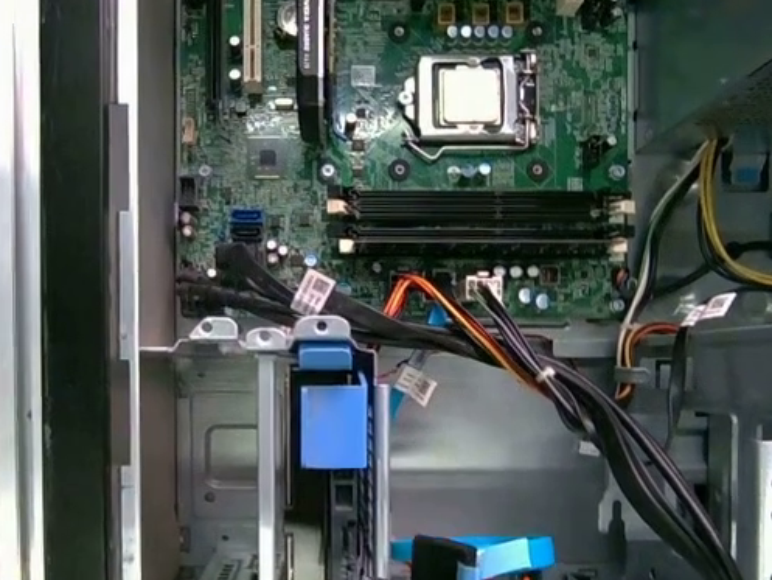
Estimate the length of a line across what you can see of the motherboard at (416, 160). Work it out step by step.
Physical size ~ 24.3 cm
Edges: (179, 160), (628, 160)
Apparent size = 628 - 179 = 449 px
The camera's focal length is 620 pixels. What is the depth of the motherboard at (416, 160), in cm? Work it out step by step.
Distance from the camera = focal length * physical size / apparent size = 620 * 24.3 / 449 = 33.6 cm
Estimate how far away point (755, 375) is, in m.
0.236
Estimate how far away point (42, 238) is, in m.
0.176
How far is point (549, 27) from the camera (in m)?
0.329
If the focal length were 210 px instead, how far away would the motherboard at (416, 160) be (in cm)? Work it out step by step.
Distance from the camera = focal length * physical size / apparent size = 210 * 24.3 / 449 = 11.4 cm
